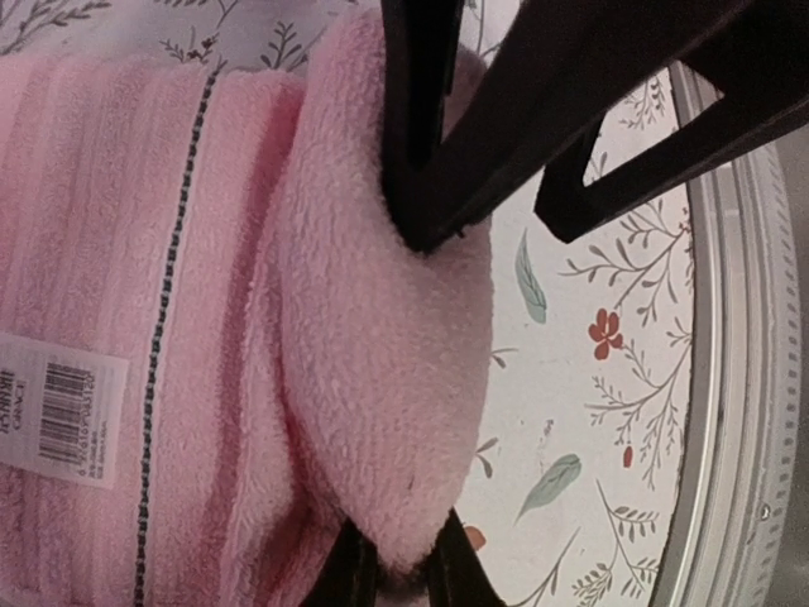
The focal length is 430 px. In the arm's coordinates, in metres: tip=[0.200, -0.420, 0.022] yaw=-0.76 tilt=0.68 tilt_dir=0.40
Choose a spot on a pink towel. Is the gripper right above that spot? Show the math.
Pink towel: pixel (197, 233)
Spot straight below the gripper: (391, 504)
Offset right in the picture ≈ -0.050 m
Offset up in the picture ≈ 0.067 m
Picture right, in the arm's axes = (cos(yaw), sin(yaw)) = (cos(-0.76), sin(-0.76)) = (0.725, -0.689)
Picture up, in the arm's axes = (-sin(yaw), cos(yaw)) = (0.689, 0.725)
Move = offset right × picture right + offset up × picture up = -0.050 × (0.725, -0.689) + 0.067 × (0.689, 0.725) = (0.010, 0.083) m
New position = tip + move = (0.200, -0.420) + (0.010, 0.083) = (0.210, -0.337) m
Length of the move = √(0.010² + 0.083²) = 0.084 m
Lined up (within 0.02 m)? 0.084 ≥ 0.02, so no
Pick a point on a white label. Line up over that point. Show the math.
White label: pixel (60, 392)
Spot straight below the gripper: (391, 504)
Offset right in the picture ≈ -0.083 m
Offset up in the picture ≈ 0.026 m
Picture right, in the arm's axes = (cos(yaw), sin(yaw)) = (cos(-0.76), sin(-0.76)) = (0.725, -0.689)
Picture up, in the arm's axes = (-sin(yaw), cos(yaw)) = (0.689, 0.725)
Move = offset right × picture right + offset up × picture up = -0.083 × (0.725, -0.689) + 0.026 × (0.689, 0.725) = (-0.042, 0.076) m
New position = tip + move = (0.200, -0.420) + (-0.042, 0.076) = (0.158, -0.344) m
Length of the move = √((-0.042)² + 0.076²) = 0.087 m
Lined up already (within 0.02 m)? 0.087 ≥ 0.02, so no
